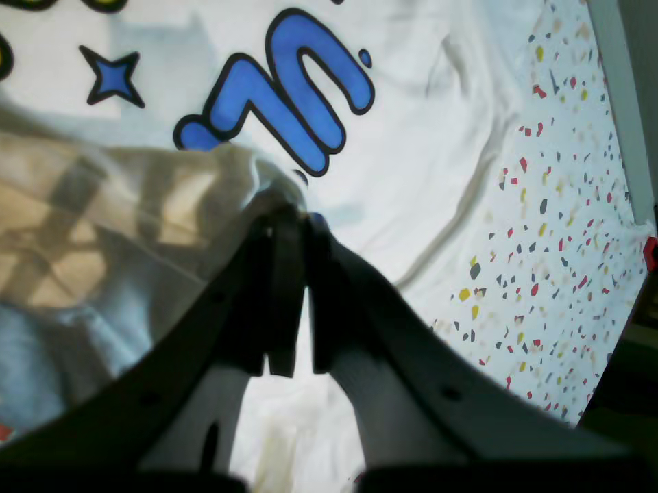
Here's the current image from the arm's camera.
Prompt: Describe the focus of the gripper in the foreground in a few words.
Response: Blurry and out of focus.

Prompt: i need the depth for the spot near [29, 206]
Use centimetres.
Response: About 11.8 centimetres

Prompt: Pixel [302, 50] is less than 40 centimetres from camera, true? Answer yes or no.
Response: Yes

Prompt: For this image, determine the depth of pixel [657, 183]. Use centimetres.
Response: About 50.8 centimetres

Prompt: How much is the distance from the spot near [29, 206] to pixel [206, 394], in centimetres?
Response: About 10.4 centimetres

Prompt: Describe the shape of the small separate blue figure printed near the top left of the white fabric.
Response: It is a four-pointed star.

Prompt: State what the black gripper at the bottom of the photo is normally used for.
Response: It is used for grasping and holding objects.

